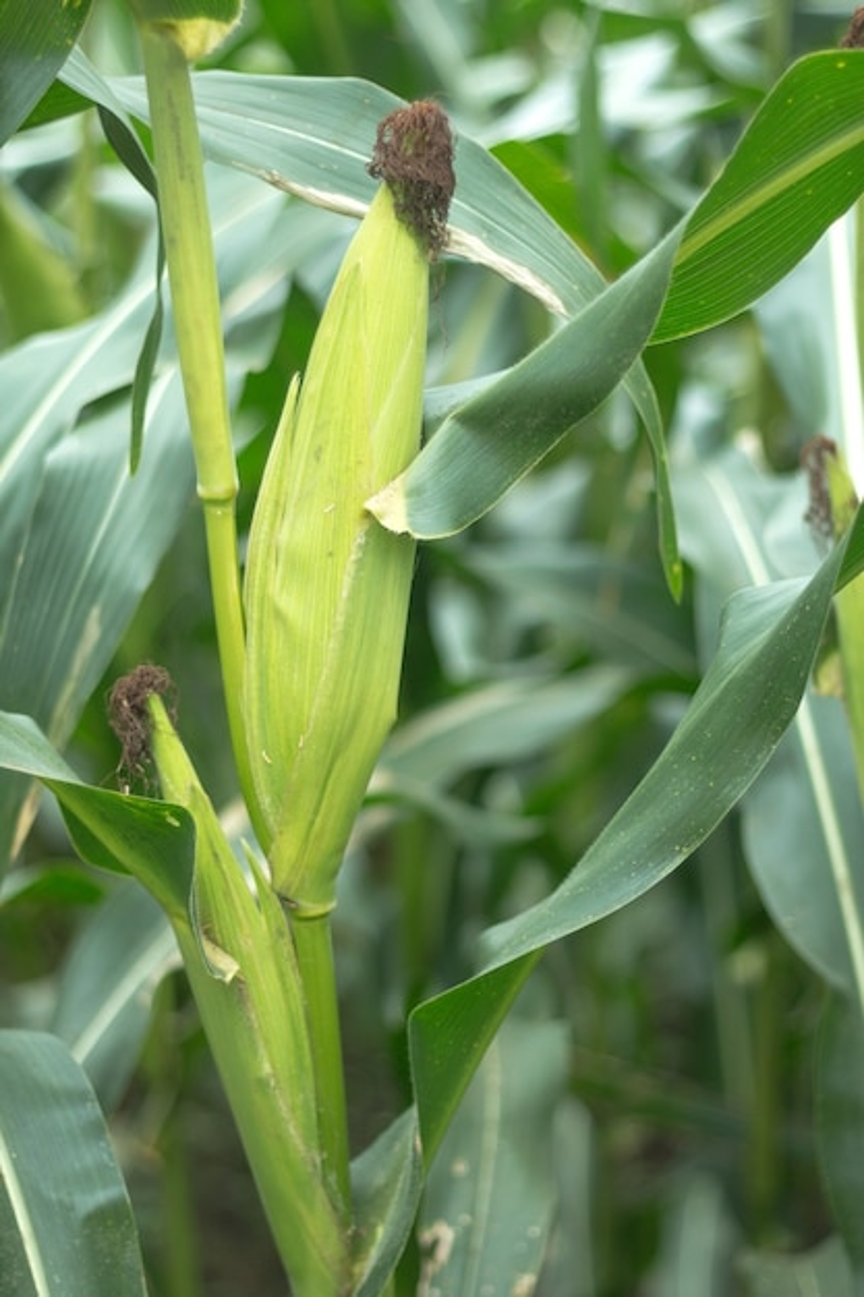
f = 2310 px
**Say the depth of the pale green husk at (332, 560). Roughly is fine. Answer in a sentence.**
The depth of the pale green husk at (332, 560) is 77 centimeters.

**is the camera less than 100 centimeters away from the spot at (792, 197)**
yes

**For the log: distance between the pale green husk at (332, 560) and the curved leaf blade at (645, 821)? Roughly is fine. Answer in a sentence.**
A string stretched from the pale green husk at (332, 560) to the curved leaf blade at (645, 821) would measure 14 centimeters.

